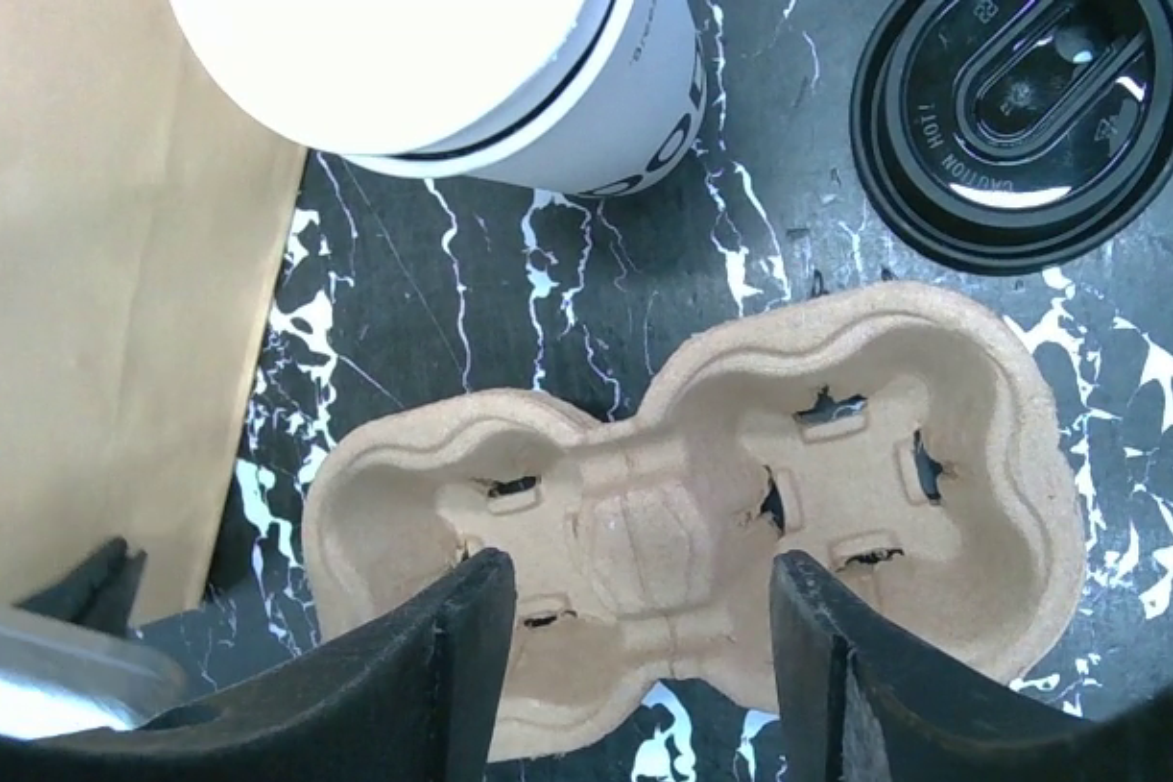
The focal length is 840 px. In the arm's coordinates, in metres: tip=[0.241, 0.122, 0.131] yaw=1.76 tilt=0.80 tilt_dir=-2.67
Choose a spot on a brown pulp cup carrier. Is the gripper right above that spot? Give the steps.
Brown pulp cup carrier: pixel (837, 437)
Going straight down, the gripper lands at: (734, 498)
Gap right in the picture ≈ 0.026 m
Gap up in the picture ≈ 0.015 m
Picture right, in the arm's axes = (cos(yaw), sin(yaw)) = (cos(1.76), sin(1.76)) = (-0.188, 0.982)
Picture up, in the arm's axes = (-sin(yaw), cos(yaw)) = (-0.982, -0.188)
Move = gap right × picture right + gap up × picture up = 0.026 × (-0.188, 0.982) + 0.015 × (-0.982, -0.188) = (-0.020, 0.023) m
Target = tip + move = (0.241, 0.122) + (-0.020, 0.023) = (0.221, 0.145) m
Length of the move = √((-0.020)² + 0.023²) = 0.030 m
Lined up (within 0.02 m)? 0.030 ≥ 0.02, so no
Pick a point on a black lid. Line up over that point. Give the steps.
Black lid: pixel (1026, 97)
Going straight down, the gripper lands at: (734, 498)
Gap right in the picture ≈ 0.075 m
Gap up in the picture ≈ 0.106 m
Picture right, in the arm's axes = (cos(yaw), sin(yaw)) = (cos(1.76), sin(1.76)) = (-0.188, 0.982)
Picture up, in the arm's axes = (-sin(yaw), cos(yaw)) = (-0.982, -0.188)
Move = gap right × picture right + gap up × picture up = 0.075 × (-0.188, 0.982) + 0.106 × (-0.982, -0.188) = (-0.118, 0.054) m
Target = tip + move = (0.241, 0.122) + (-0.118, 0.054) = (0.123, 0.176) m
Length of the move = √((-0.118)² + 0.054²) = 0.130 m
Lined up to begin with (within 0.02 m)? 0.130 ≥ 0.02, so no
